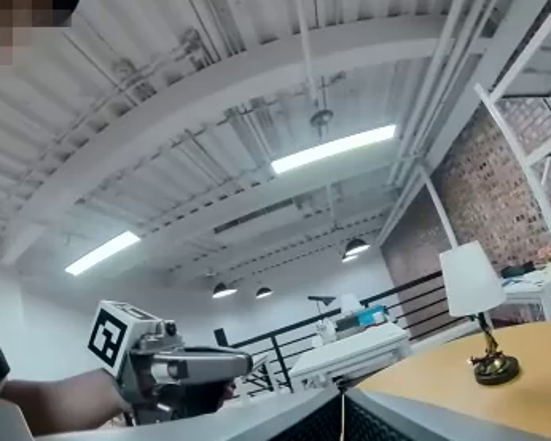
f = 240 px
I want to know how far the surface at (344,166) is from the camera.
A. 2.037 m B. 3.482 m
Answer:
B.
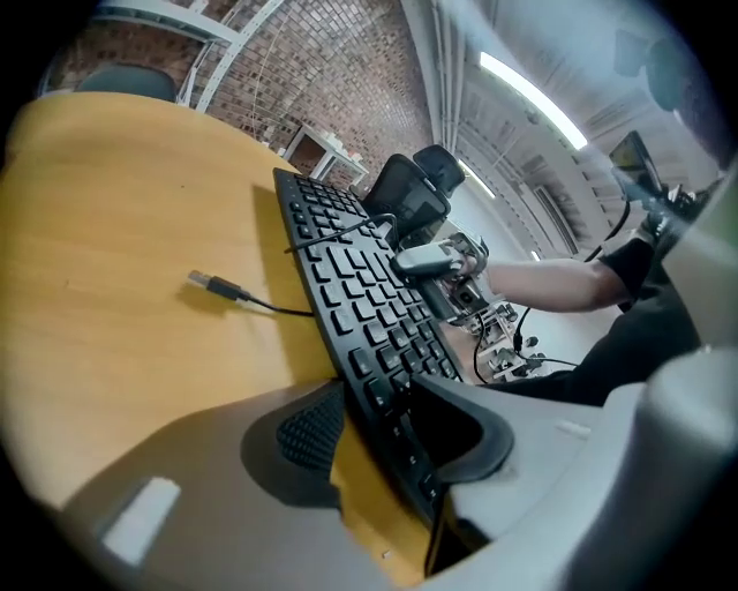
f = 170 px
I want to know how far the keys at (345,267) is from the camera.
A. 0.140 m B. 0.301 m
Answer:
A.
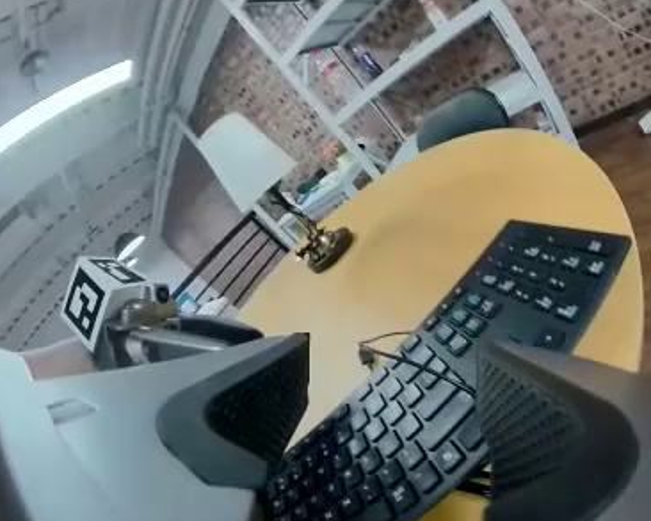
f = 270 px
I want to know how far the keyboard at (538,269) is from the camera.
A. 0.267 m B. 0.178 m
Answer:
B.
